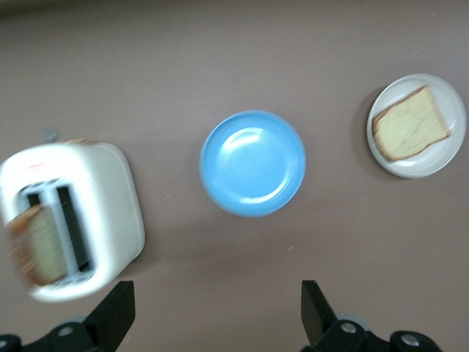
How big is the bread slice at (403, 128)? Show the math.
Actual size ≈ 14.8 cm
Opposite edges: (376, 144), (438, 109)
Apparent size = sqrt((438 - 376)^2 + (144 - 109)^2) = 71 px
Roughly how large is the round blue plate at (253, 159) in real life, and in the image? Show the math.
Actual size ≈ 20.2 cm
Opposite edges: (252, 111), (252, 216)
Apparent size = 216 - 111 = 105 px
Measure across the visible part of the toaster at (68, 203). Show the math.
Actual size ≈ 21.8 cm
Opposite edges: (53, 143), (91, 292)
Apparent size = sqrt((91 - 53)^2 + (292 - 143)^2) = 154 px
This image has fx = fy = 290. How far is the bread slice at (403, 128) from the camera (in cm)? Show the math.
Distance = focal length * actual size / apparent size = 290 * 14.8 / 71 = 60.5 cm
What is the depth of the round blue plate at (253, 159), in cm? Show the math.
Distance = focal length * actual size / apparent size = 290 * 20.2 / 105 = 55.8 cm
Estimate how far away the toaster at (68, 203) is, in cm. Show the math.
Distance = focal length * actual size / apparent size = 290 * 21.8 / 154 = 41.1 cm
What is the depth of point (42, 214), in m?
0.381
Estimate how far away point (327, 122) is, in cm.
56.9
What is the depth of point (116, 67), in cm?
53.5
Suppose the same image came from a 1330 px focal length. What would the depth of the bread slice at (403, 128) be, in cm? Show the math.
Distance = focal length * actual size / apparent size = 1330 * 14.8 / 71 = 277.2 cm
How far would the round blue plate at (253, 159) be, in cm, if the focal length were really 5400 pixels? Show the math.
Distance = focal length * actual size / apparent size = 5400 * 20.2 / 105 = 1038.9 cm
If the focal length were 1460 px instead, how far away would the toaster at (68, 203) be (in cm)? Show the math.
Distance = focal length * actual size / apparent size = 1460 * 21.8 / 154 = 206.7 cm
